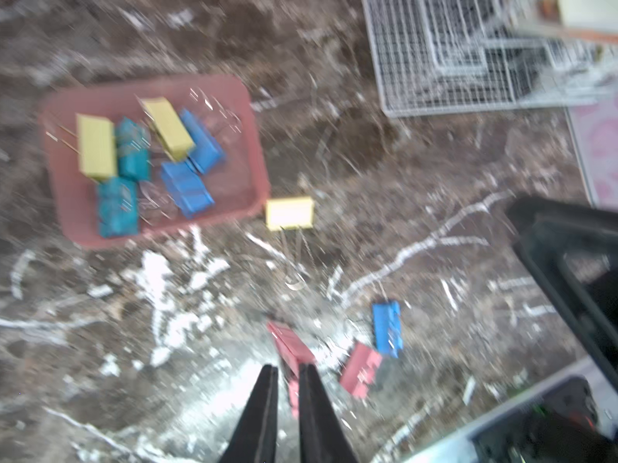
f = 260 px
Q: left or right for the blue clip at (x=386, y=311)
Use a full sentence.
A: In this image, the blue clip at (x=386, y=311) sits on the gripper's right.
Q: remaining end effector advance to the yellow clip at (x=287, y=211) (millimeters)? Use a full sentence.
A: Moving straight along its axis, the tool tip reaches the level of the yellow clip at (x=287, y=211) after 201mm.
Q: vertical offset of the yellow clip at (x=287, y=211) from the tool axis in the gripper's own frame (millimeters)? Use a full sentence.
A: For the arm to point straight at the yellow clip at (x=287, y=211), its up/down shift in the gripper's own frame is 23mm down.
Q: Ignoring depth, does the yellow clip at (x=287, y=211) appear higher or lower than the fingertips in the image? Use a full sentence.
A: The yellow clip at (x=287, y=211) is higher in the image.
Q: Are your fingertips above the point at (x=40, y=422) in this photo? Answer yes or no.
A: Yes.
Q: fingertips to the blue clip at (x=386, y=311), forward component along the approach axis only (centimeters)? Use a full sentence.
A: Looking down the gripper's axis, the fingertips are behind the blue clip at (x=386, y=311) by 17.0cm.
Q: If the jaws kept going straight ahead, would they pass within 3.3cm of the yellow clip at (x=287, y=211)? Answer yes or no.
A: yes
